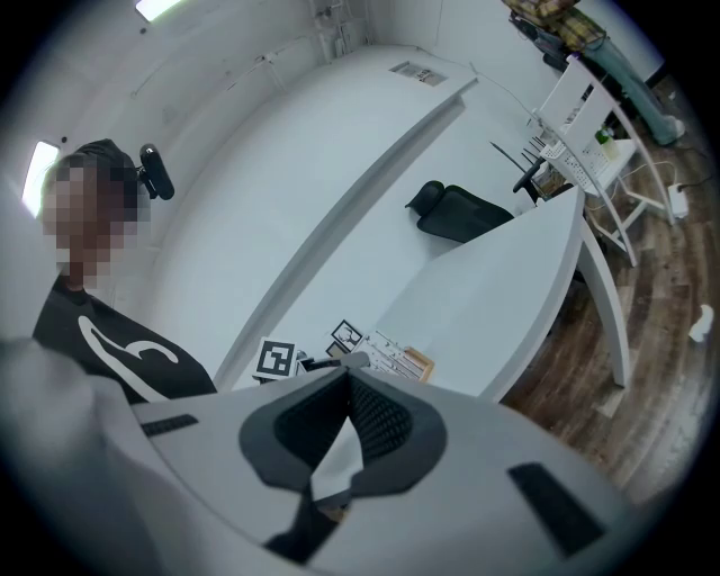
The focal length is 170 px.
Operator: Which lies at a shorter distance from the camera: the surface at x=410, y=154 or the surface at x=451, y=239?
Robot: the surface at x=451, y=239
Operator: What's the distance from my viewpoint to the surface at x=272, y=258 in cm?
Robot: approximately 107.2 centimetres
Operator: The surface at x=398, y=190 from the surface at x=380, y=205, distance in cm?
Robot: approximately 17.5 centimetres
